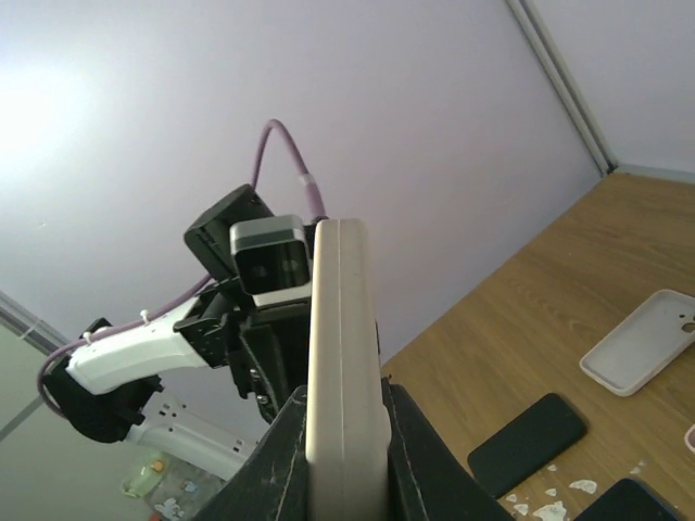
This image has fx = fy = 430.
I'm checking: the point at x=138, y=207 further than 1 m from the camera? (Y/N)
N

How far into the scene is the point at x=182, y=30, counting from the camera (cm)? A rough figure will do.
66 cm

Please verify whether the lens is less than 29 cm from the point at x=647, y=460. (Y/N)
N

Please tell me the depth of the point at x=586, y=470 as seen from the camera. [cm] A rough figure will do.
46 cm

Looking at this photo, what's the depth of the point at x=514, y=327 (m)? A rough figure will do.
0.69 m

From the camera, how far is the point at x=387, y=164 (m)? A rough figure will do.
0.78 m

